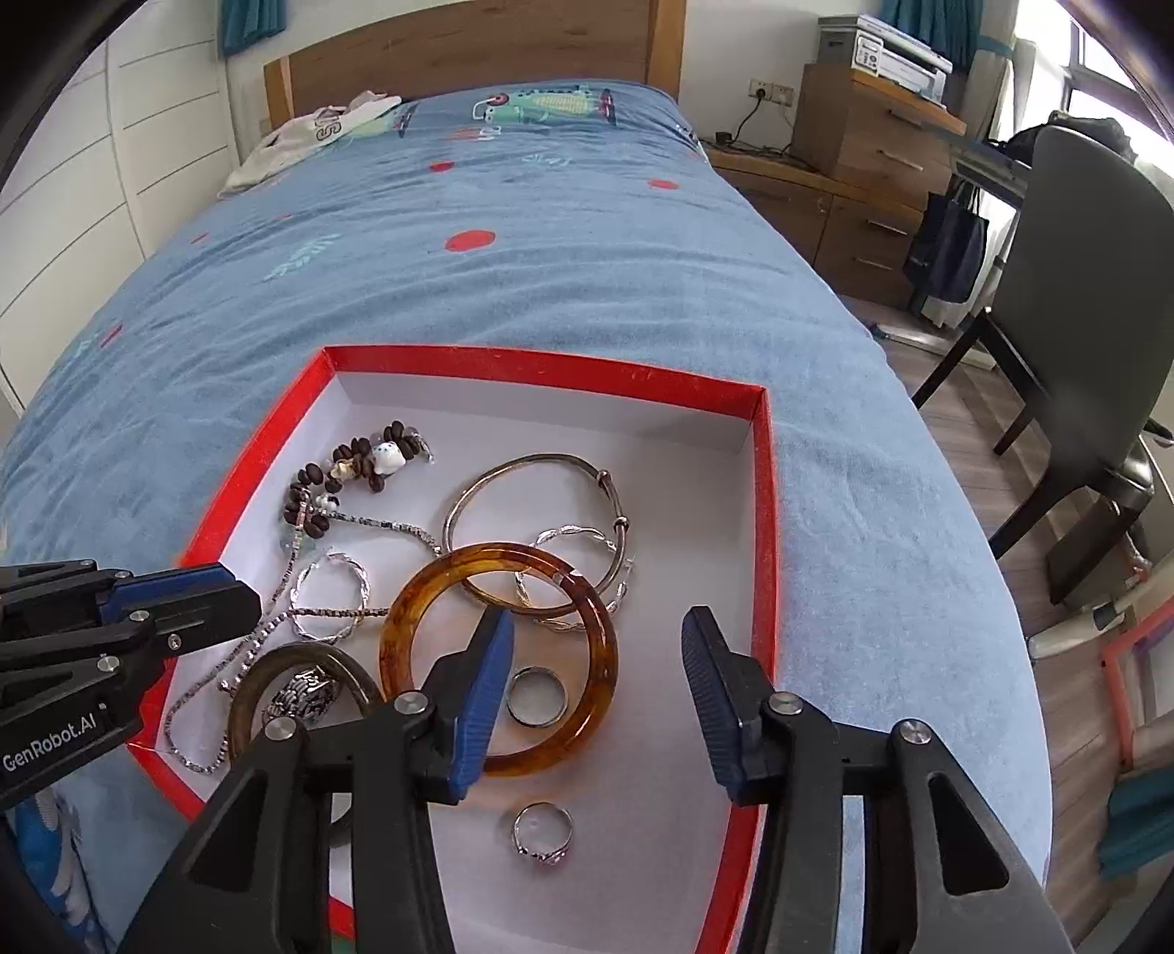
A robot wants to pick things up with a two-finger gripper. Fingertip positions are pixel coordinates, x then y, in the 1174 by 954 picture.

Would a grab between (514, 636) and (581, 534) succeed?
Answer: Yes

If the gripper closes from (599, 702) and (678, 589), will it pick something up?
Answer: No

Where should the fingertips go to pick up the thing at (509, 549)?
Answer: [[385, 732], [605, 580]]

